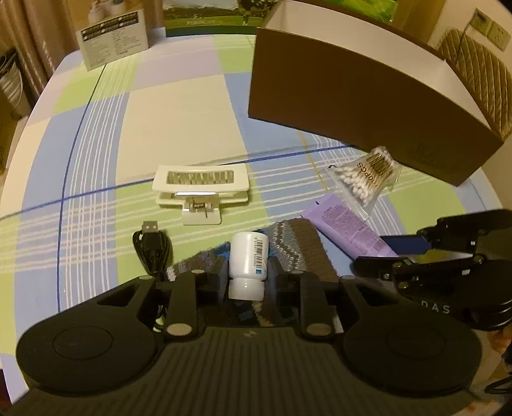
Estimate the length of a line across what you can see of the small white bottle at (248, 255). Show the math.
Physical size ≈ 4.3 cm
Edge pixels: (245, 300), (250, 232)
Size in pixels = √((250 − 245)² + (300 − 232)²) = 68 px
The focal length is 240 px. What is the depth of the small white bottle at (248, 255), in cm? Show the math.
Distance = focal length × physical size / size in pixels = 240 × 4.3 / 68 = 15.2 cm
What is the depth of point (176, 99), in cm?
29.2
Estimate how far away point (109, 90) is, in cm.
29.8
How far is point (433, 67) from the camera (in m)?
0.308
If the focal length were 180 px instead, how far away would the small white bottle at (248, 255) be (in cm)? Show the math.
Distance = focal length × physical size / size in pixels = 180 × 4.3 / 68 = 11.4 cm
